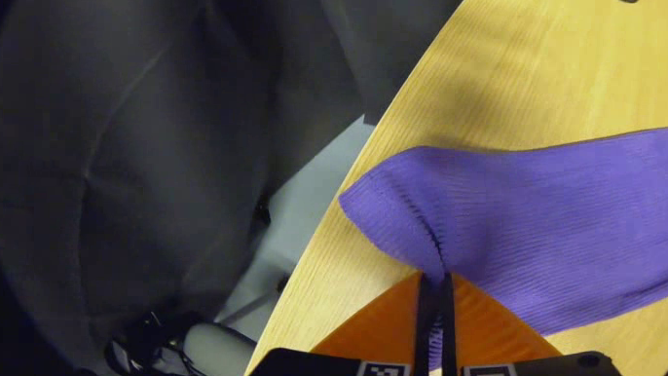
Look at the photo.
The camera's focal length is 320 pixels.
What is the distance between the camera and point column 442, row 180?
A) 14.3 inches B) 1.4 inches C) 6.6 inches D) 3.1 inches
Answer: C
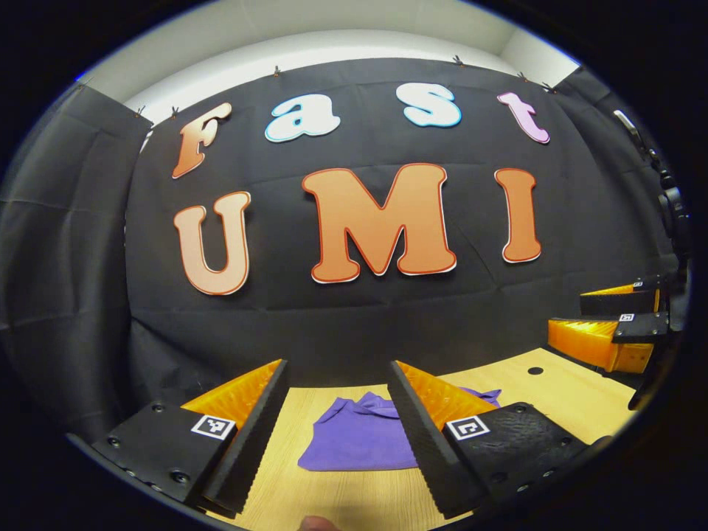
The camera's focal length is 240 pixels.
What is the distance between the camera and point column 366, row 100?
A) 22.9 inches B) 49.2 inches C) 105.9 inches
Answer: A
